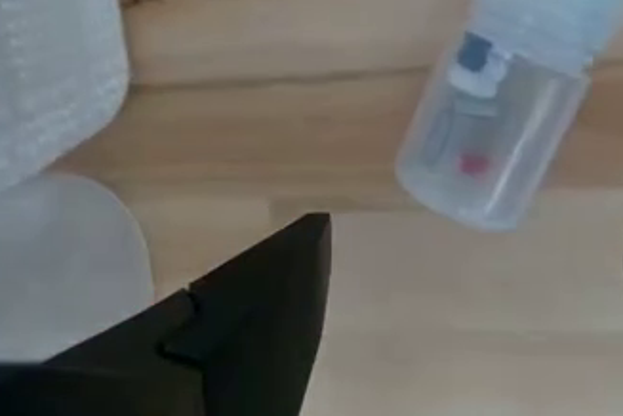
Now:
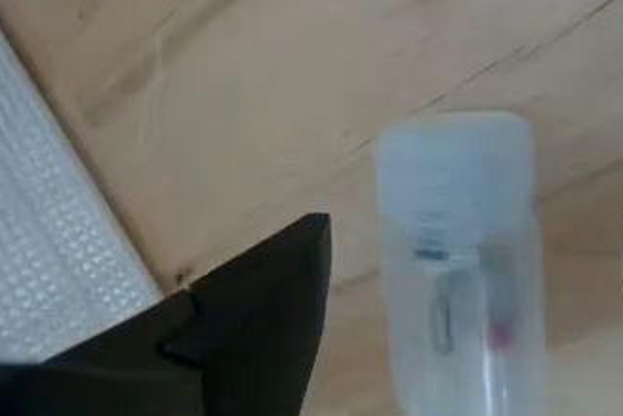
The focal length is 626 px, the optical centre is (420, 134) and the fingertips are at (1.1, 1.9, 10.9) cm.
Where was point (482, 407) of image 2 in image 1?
[484, 205]
